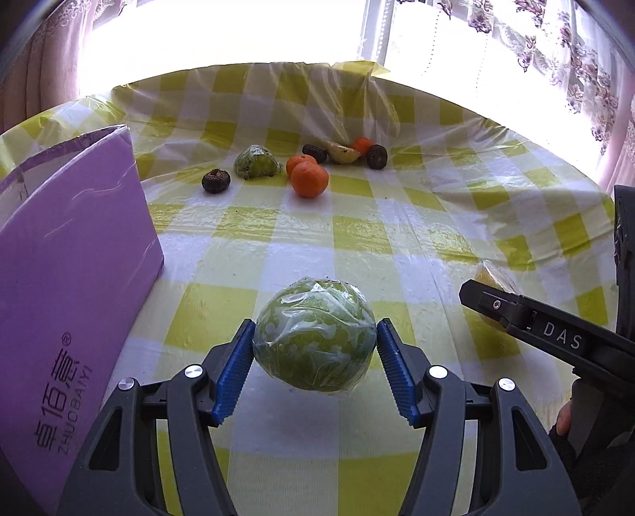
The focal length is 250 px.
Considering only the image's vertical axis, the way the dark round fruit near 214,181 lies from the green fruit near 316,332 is up.
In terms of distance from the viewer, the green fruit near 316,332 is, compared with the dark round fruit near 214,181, closer.
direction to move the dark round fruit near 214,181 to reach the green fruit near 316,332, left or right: right
